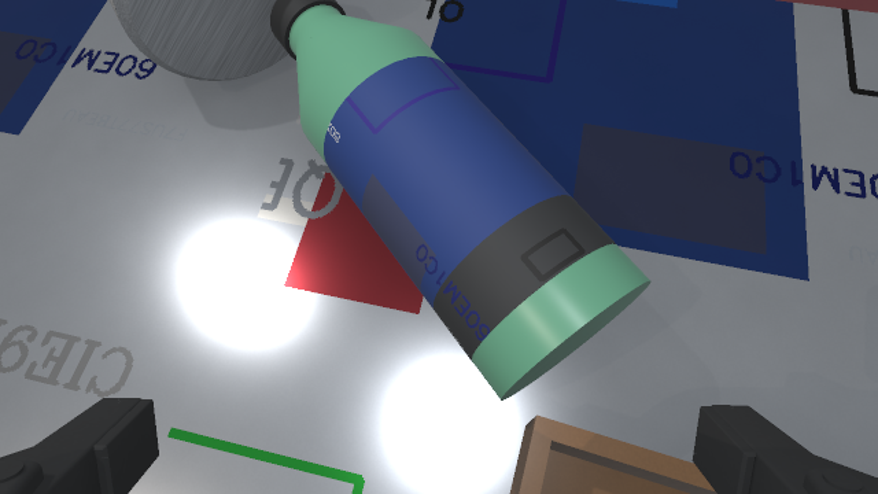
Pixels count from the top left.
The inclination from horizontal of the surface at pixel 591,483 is 0 degrees.
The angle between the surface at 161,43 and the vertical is 0 degrees.
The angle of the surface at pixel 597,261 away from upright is 67 degrees.
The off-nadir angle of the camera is 24 degrees.
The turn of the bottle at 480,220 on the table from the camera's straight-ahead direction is 31 degrees.
